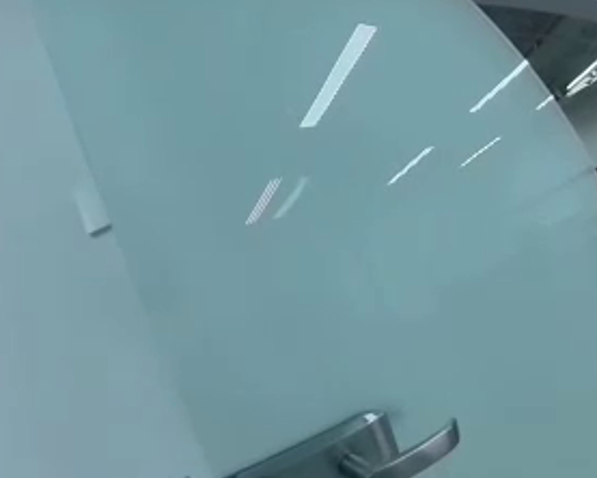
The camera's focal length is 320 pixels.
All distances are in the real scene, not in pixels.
Measure how far the spot at pixel (98, 315) and the spot at pixel (419, 272) are from each other. Round it. Don't use digits.
Forty-three centimetres.

how far the spot at pixel (115, 33) from the spot at pixel (134, 341)
Round it. Don't use digits.
Forty-eight centimetres.

At what distance from the camera does the spot at pixel (371, 455) appear? Round it. Don't use digits.
Twenty-nine centimetres.

